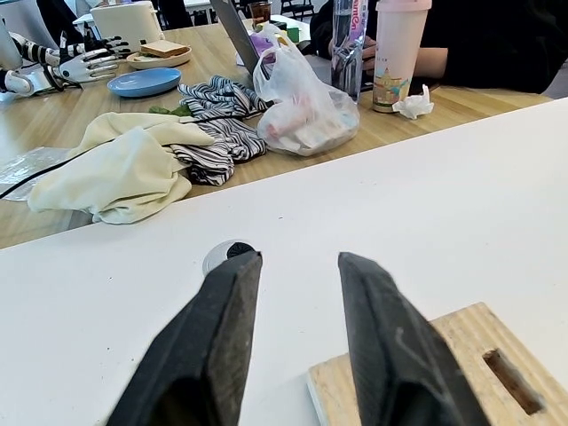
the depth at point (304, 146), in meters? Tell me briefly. The range from the camera to point (304, 146) is 0.442 m.
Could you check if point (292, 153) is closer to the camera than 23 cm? no
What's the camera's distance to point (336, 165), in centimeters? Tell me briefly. The camera is separated from point (336, 165) by 39.6 cm.
